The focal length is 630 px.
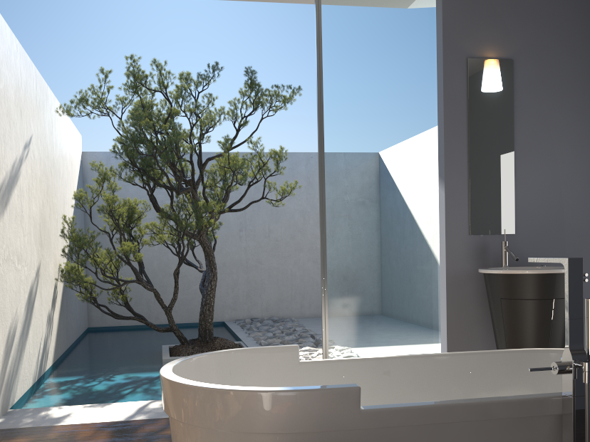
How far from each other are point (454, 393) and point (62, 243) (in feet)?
19.0

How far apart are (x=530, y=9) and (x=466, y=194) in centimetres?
144

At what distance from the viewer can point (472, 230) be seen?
463 centimetres

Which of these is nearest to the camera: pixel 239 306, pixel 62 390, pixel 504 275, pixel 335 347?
pixel 504 275

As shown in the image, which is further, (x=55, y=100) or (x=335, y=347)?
(x=55, y=100)

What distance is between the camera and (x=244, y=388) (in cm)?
189

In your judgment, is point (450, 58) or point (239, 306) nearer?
point (450, 58)

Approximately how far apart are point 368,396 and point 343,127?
2.32m

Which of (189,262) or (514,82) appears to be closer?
(514,82)

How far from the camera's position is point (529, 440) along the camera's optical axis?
2036mm

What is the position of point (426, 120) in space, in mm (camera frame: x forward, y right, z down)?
(4728, 959, -728)

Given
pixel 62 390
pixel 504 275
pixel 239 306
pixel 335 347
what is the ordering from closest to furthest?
1. pixel 504 275
2. pixel 335 347
3. pixel 62 390
4. pixel 239 306

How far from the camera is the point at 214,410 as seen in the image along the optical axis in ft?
6.27

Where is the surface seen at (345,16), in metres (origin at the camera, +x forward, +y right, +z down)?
(4.64, 0.36, -1.45)

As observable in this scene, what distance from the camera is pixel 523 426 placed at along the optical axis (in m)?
2.03

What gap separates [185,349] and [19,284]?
94.8 inches

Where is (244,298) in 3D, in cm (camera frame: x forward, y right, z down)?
(1025, -84, 127)

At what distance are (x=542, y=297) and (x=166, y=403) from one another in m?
2.75

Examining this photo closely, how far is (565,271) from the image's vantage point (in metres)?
2.03

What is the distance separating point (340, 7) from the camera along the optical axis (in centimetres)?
463

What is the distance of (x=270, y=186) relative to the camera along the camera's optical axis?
21.4ft

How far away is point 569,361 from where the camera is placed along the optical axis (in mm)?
2004

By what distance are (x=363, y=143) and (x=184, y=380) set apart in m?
2.93
